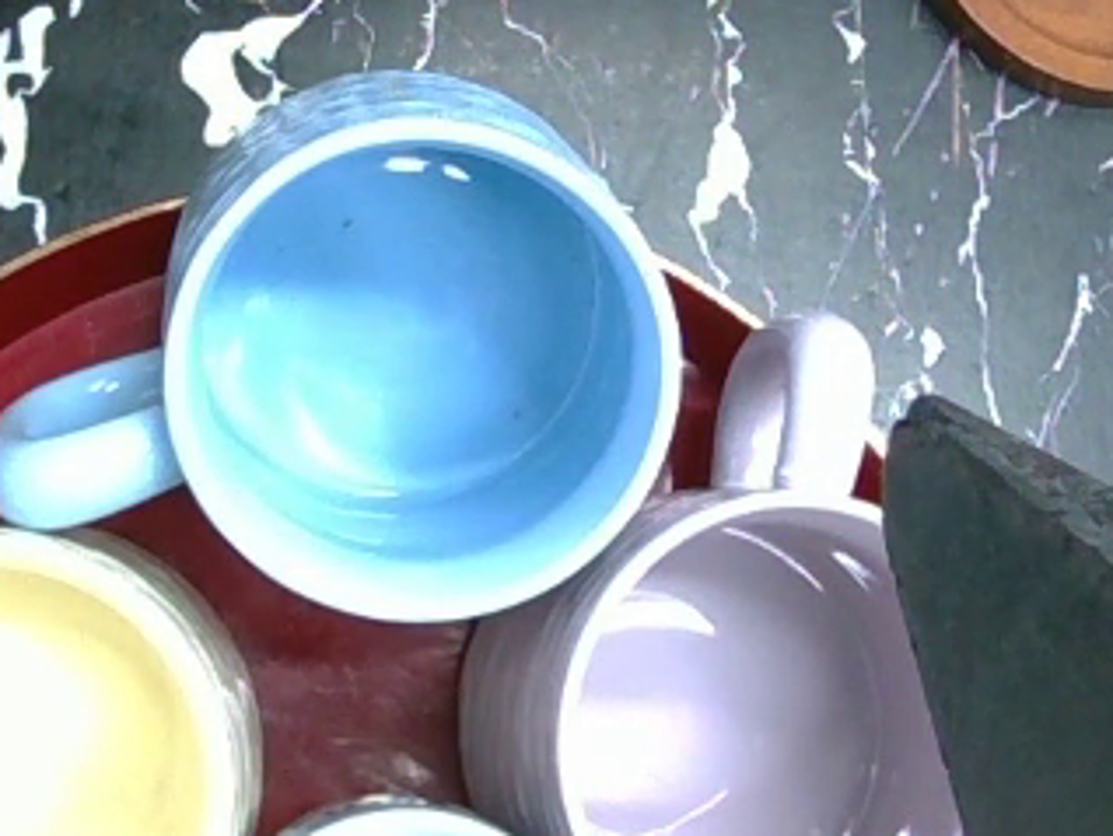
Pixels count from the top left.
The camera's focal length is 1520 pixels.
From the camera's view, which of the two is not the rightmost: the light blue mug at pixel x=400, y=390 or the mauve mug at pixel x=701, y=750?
the light blue mug

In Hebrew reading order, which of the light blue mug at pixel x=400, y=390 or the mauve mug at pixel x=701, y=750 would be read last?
the light blue mug

